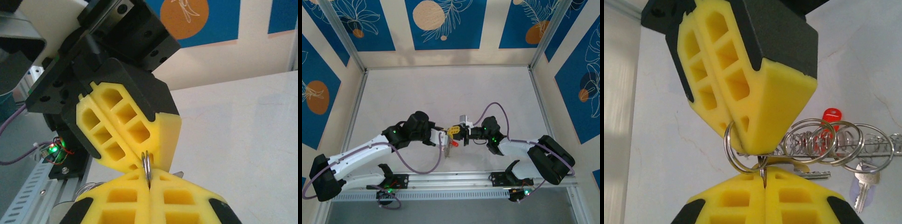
how far left or right do the fingers have to go to be in line with the keys located at (861,181)
Give it in centimeters. Tell me briefly.
About 10.6 cm to the right.
Compute the distance along the gripper's forward axis from the finger tips to the keys located at (861,181). Give it in centimeters. Tell me briefly.
Estimated 8.8 cm.
up or down in the picture so the gripper points at the keys located at (861,181)
Answer in a sentence.
I'd say down.
